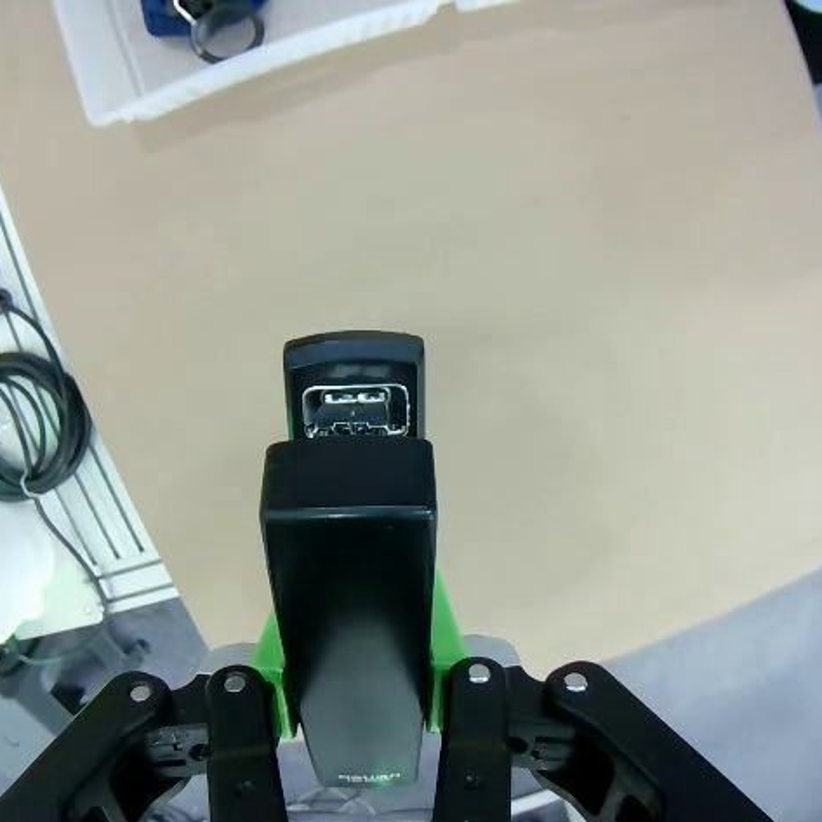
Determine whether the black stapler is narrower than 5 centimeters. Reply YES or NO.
YES

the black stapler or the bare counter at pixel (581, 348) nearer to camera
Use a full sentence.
Looking at the black stapler and the bare counter, what sits nearer the lens is the black stapler.

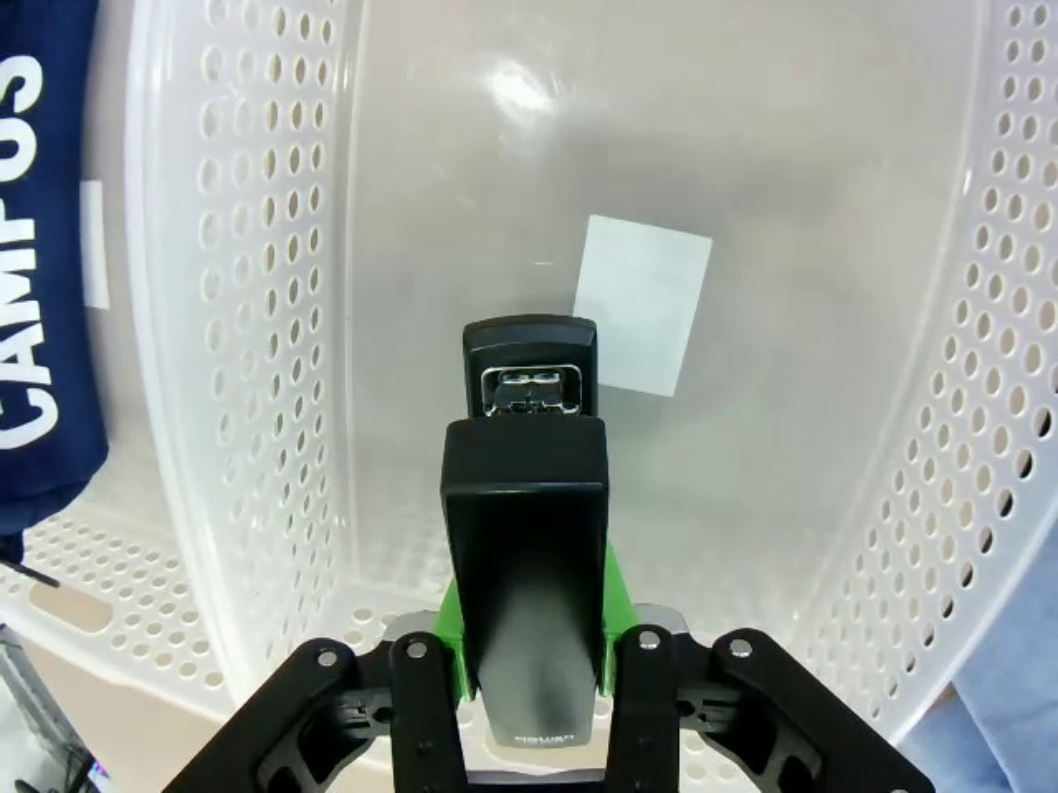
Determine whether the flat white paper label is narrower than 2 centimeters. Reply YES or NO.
NO

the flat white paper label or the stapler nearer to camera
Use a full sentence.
Looking at the flat white paper label and the stapler, what sits nearer the lens is the stapler.

